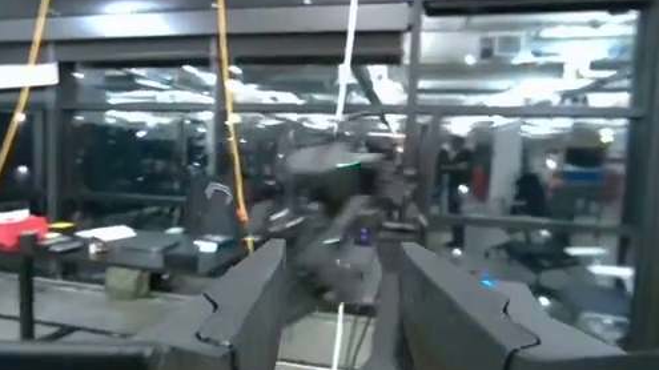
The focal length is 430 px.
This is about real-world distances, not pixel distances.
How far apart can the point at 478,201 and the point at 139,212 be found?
9.561 ft

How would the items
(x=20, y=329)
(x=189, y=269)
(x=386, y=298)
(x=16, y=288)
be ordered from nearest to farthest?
(x=386, y=298) < (x=189, y=269) < (x=20, y=329) < (x=16, y=288)

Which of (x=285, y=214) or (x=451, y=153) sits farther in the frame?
(x=451, y=153)

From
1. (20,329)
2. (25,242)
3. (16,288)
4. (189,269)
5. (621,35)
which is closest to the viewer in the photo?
(189,269)

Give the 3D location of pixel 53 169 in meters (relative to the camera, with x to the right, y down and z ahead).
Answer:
(-2.566, -0.143, 3.821)

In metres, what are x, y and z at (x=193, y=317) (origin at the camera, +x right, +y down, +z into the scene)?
(-0.021, 0.020, 0.065)

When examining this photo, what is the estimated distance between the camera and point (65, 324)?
3.043 metres

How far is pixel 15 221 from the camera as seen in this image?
7.539ft

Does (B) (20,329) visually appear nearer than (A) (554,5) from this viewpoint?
Yes

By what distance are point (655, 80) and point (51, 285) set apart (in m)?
5.133

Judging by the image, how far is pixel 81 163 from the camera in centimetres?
388.0

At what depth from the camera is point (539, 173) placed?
3.346 metres

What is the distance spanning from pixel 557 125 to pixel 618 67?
0.569 metres

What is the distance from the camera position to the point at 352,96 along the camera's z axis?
3560 millimetres

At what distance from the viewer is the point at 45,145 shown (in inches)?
150.26

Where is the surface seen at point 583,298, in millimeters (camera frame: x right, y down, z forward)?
(1620, 728, 2853)

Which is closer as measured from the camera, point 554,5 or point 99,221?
point 554,5

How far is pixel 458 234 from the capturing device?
3.442 meters

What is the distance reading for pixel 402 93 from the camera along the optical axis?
3515mm

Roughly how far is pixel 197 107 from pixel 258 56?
0.707m

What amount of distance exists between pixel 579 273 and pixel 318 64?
2.435 meters

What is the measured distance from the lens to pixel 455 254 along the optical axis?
11.285 ft

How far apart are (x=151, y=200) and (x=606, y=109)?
12.231ft
